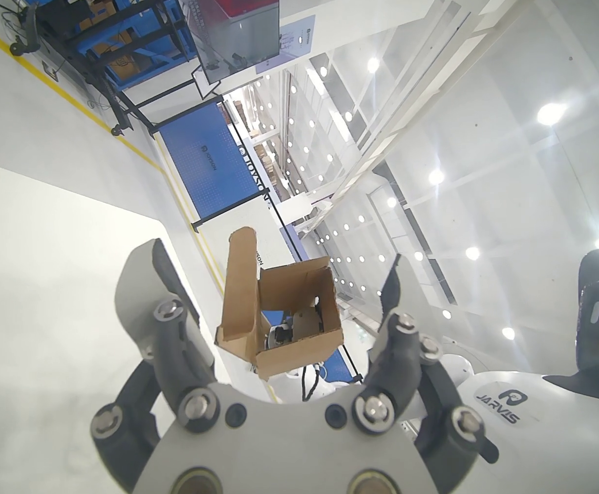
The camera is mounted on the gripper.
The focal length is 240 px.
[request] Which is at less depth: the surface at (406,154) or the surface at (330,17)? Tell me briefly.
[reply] The surface at (330,17), by the look of it.
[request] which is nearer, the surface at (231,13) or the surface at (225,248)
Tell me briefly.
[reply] The surface at (231,13) is nearer.
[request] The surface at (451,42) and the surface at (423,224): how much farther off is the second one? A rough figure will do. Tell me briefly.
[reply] My estimate is 2.5m.
